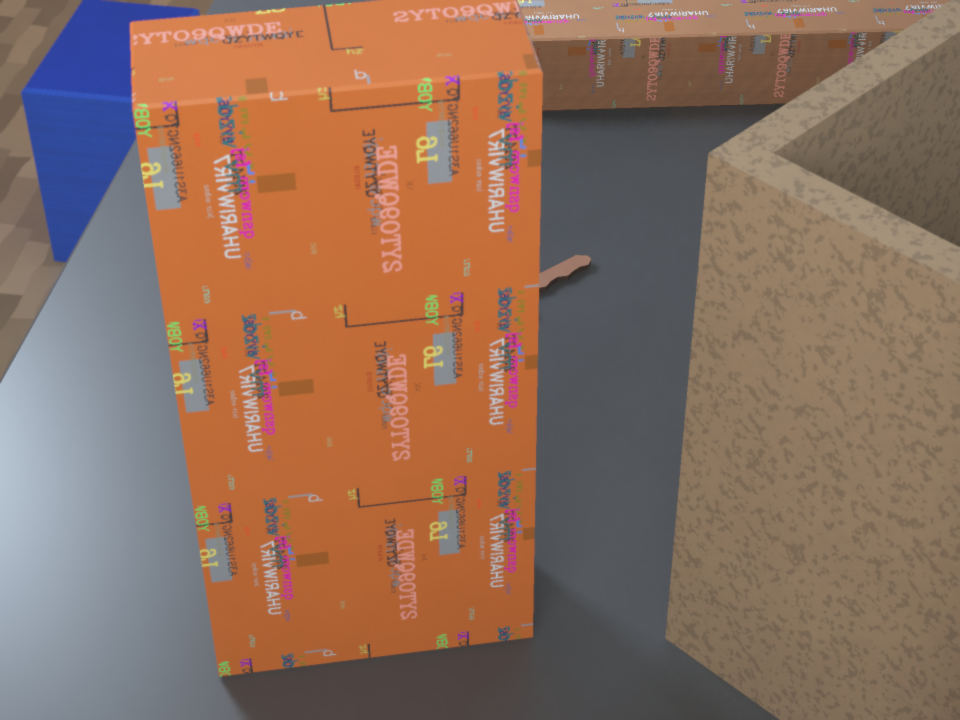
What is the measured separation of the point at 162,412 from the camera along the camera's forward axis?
0.616m

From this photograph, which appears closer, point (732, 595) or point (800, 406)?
point (800, 406)

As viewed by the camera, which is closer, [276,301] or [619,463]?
[276,301]

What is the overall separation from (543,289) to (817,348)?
0.770 ft

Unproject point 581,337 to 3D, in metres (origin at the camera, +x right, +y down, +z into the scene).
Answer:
(0.035, -0.008, 0.644)

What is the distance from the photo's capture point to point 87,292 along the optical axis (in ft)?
2.180

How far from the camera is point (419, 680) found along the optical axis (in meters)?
0.530

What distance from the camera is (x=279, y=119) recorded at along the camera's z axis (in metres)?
0.413

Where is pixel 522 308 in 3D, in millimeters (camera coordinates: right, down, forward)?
(10, -13, 459)

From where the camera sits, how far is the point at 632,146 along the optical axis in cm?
73.1

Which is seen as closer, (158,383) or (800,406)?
(800,406)

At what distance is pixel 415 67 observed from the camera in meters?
0.416

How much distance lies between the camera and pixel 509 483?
0.498 m

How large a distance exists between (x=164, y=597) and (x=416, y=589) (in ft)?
0.276

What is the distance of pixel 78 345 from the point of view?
2.107ft

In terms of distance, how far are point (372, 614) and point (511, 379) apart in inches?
3.60

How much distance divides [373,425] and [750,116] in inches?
12.72
